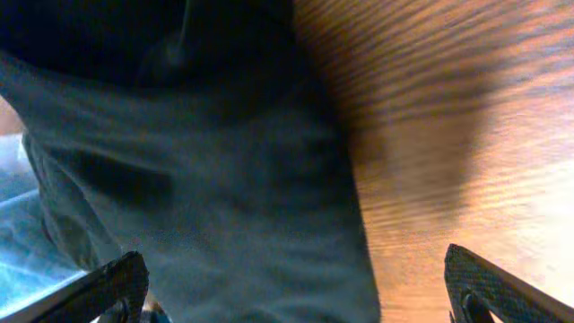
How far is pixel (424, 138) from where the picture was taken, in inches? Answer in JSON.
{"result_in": 4.4}
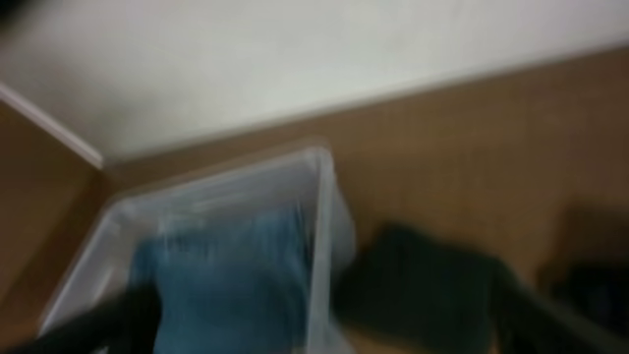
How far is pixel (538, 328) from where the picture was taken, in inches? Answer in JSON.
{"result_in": 2.8}
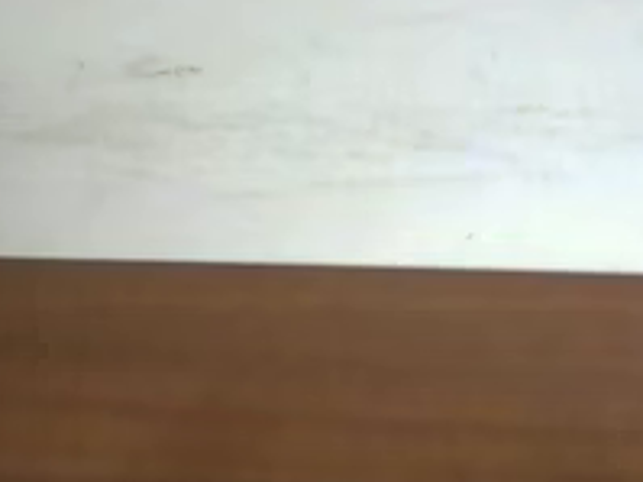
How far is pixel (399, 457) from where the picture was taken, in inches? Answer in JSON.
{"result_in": 24.3}
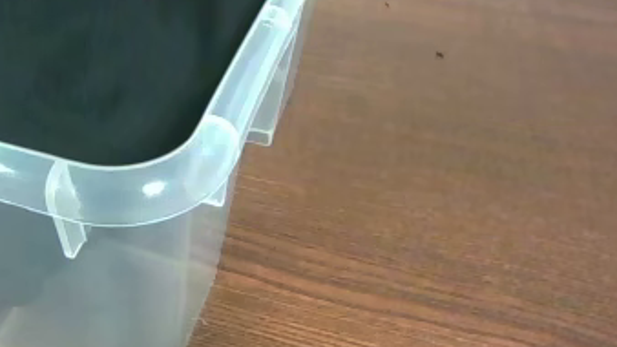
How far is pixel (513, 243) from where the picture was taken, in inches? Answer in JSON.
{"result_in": 12.6}
